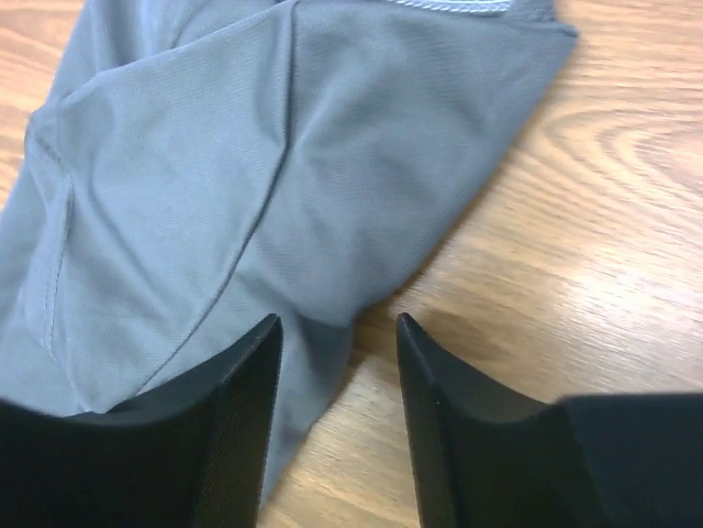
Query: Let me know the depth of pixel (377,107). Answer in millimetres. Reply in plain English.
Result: The photo places pixel (377,107) at a depth of 154 mm.
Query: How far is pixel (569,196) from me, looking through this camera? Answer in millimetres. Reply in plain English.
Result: The distance between the camera and pixel (569,196) comes out to 134 mm.
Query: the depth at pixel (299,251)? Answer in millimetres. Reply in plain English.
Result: Pixel (299,251) has a depth from the camera of 164 mm.
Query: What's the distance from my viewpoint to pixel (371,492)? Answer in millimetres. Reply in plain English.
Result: The camera is separated from pixel (371,492) by 168 mm.
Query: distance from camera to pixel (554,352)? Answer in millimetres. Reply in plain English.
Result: In this image, the depth of pixel (554,352) is roughly 139 mm.
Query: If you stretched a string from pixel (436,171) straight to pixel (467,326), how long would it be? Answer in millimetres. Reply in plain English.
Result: The vector from pixel (436,171) to pixel (467,326) has a length of 54 mm.
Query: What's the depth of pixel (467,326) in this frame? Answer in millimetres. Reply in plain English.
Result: From the viewpoint of this photo, pixel (467,326) is 149 mm away.
